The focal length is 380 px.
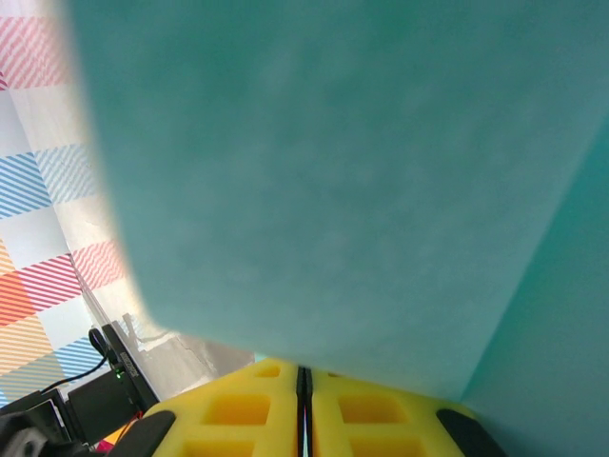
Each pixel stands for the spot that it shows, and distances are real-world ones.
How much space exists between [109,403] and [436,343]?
43.6cm

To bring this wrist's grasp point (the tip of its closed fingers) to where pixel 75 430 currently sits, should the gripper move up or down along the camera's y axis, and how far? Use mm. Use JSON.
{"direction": "down", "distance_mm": 169}

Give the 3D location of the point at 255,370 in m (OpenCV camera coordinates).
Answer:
(-0.009, 0.030, 0.078)

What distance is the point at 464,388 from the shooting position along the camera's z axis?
0.06 metres

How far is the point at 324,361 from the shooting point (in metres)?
0.07

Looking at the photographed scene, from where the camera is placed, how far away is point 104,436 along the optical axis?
383 millimetres

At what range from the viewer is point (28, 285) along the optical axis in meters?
0.60

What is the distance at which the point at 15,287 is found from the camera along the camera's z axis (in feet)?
1.93

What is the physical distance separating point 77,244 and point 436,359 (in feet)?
1.64

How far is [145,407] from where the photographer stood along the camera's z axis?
399 mm

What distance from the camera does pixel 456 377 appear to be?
0.06m

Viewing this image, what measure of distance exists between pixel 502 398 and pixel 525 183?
0.116 feet

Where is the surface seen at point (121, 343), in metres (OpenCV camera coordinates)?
(-0.219, 0.139, 0.456)

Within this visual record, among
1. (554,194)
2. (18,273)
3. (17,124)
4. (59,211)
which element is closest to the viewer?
(554,194)

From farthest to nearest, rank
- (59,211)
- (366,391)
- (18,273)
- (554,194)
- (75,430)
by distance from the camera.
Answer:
(18,273) > (59,211) > (75,430) > (366,391) > (554,194)

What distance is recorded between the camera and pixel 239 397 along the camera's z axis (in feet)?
0.23

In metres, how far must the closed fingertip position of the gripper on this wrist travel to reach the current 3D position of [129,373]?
0.40

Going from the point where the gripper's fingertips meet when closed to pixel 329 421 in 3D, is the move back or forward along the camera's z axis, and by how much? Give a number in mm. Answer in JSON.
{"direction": "back", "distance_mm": 33}

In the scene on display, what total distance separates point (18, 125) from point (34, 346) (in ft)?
1.21

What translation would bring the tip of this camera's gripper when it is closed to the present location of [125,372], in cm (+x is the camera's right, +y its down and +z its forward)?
(-19.9, 12.7, 32.7)

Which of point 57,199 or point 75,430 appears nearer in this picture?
point 75,430

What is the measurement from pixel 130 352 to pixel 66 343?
323 mm

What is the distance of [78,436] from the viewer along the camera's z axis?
0.37 metres

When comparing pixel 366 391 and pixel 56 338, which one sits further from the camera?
pixel 56 338

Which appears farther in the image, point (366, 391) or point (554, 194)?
point (366, 391)

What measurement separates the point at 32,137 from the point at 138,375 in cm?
30.4

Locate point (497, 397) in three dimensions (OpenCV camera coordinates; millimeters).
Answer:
(31, 26, 58)
